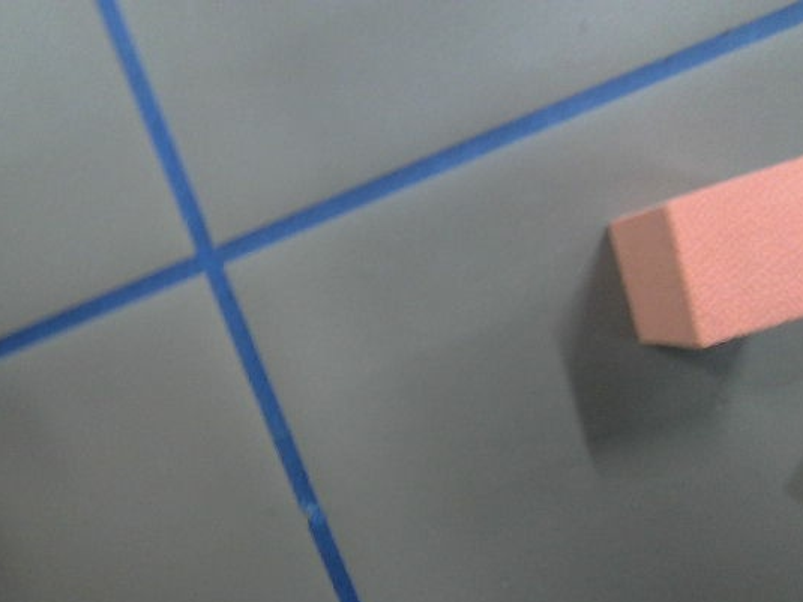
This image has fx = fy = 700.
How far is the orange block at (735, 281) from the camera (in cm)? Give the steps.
Physical size ≈ 5.9 cm
Opposite edges: (706, 188), (751, 333)
Size in the image = √((751 - 706)² + (333 - 188)²) = 152 px
Depth = focal length × physical size / size in the image = 700 × 5.9 / 152 = 27.2 cm
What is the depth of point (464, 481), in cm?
34.4
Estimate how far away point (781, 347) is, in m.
0.33
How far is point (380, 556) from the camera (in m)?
0.35
